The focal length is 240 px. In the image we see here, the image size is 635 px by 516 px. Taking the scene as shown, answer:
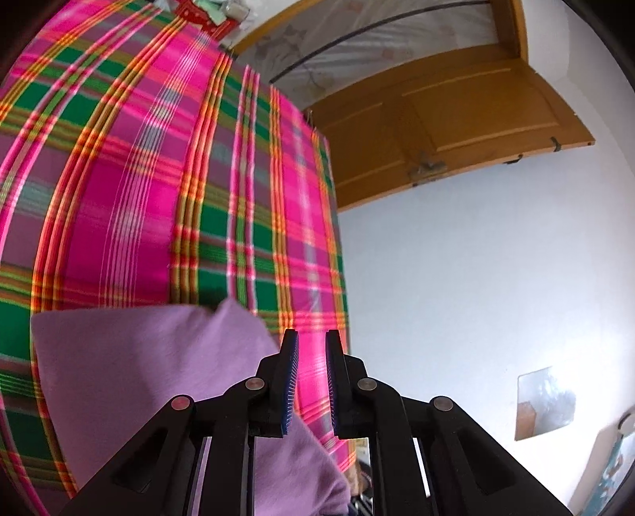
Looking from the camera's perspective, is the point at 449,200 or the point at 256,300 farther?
the point at 449,200

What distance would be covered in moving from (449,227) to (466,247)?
0.143 metres

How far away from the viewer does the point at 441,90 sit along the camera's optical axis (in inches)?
39.00

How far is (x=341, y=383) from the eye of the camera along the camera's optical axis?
8.0 cm

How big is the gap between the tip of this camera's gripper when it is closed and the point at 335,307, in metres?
0.298

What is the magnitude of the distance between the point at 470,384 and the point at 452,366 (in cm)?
14.7

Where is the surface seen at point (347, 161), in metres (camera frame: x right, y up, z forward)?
(0.175, 0.618, 1.260)

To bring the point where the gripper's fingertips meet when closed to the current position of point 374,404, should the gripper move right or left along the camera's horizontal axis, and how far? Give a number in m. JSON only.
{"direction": "right", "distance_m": 0.019}

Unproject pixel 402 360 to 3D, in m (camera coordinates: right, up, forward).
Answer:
(0.460, -0.471, 1.191)

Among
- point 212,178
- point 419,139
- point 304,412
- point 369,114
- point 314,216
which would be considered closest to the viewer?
point 212,178

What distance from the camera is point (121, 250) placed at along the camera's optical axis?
0.154m

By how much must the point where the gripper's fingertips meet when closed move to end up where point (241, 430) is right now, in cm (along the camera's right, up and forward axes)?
(-2.2, -1.1, -7.3)

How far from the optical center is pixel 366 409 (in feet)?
0.230

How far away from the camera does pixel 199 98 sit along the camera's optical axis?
0.796 feet

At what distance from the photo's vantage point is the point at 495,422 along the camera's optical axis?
0.829m

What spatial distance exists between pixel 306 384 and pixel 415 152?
45.30 inches

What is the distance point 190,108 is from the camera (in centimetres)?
23.0

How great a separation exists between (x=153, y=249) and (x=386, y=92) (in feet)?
5.417

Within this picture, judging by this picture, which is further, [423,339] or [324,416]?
[423,339]

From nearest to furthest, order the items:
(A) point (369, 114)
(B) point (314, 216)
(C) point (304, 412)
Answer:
(C) point (304, 412), (B) point (314, 216), (A) point (369, 114)

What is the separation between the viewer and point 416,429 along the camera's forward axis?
62 mm

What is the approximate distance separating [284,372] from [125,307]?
153 millimetres

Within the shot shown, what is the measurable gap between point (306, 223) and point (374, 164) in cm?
94.2

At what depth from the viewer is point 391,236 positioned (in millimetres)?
1307

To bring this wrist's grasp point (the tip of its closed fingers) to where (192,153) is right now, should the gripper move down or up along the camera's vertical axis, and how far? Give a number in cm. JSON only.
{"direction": "up", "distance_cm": 17.2}

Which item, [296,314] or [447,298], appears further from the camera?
[447,298]

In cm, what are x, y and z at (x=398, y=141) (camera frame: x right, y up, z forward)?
(43.1, 68.9, 109.9)
